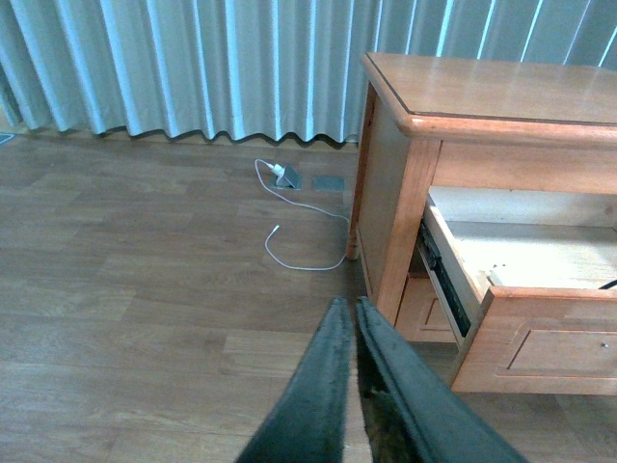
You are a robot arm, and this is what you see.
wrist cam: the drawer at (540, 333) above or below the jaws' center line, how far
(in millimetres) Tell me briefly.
Moving 185 mm down aligns it.
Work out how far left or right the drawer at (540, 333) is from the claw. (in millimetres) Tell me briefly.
203 mm to the right to line up with the drawer at (540, 333).
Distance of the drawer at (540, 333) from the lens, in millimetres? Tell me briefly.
The camera is 350 mm from the drawer at (540, 333).
